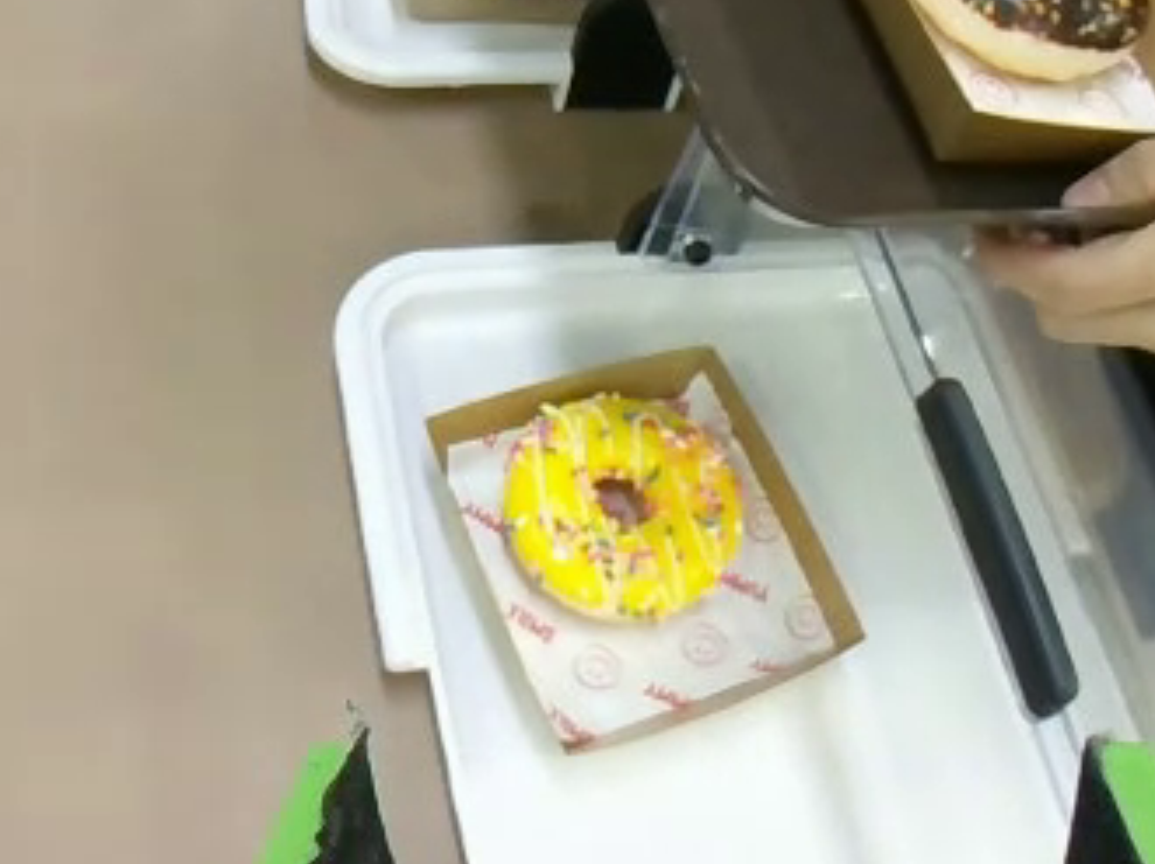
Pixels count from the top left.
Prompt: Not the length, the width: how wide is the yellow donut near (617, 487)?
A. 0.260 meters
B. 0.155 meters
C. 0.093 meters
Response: C. 0.093 meters

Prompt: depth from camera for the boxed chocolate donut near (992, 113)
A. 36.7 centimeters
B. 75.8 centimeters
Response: A. 36.7 centimeters

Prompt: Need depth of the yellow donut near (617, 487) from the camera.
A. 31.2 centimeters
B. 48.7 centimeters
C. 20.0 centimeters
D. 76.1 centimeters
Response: B. 48.7 centimeters

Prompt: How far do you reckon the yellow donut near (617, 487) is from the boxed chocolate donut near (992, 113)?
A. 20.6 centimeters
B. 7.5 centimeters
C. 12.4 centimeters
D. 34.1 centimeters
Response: A. 20.6 centimeters

